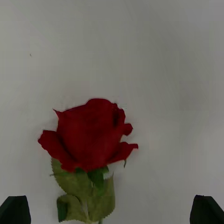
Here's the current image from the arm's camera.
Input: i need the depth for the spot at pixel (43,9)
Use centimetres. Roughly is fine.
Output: About 20 centimetres
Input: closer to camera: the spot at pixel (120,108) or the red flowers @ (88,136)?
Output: The red flowers @ (88,136)
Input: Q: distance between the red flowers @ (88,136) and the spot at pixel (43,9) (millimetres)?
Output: About 152 millimetres
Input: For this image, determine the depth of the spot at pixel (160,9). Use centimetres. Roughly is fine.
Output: About 25 centimetres
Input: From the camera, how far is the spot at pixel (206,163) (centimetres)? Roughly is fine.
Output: About 26 centimetres
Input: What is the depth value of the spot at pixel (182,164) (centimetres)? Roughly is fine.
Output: About 25 centimetres
